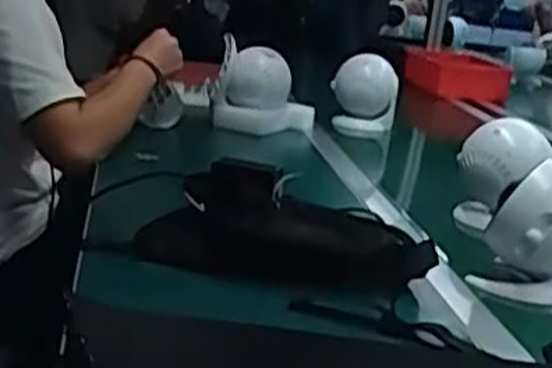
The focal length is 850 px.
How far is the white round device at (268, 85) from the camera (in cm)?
145.6
